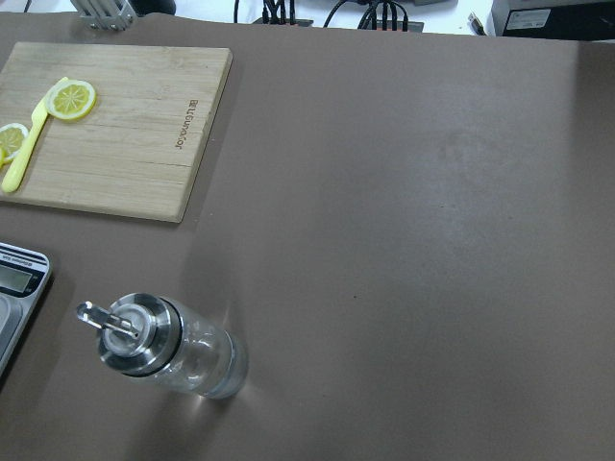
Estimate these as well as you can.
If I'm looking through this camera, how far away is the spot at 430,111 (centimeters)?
It's about 50.4cm away.

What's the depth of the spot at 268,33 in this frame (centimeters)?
Roughly 58.7cm from the viewpoint.

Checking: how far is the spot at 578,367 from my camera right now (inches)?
Depth: 15.1in.

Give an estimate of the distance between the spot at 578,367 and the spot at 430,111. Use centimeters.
I'd say 29.6cm.

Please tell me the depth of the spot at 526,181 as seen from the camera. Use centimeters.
Roughly 45.5cm.

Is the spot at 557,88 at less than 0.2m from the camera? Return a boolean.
false

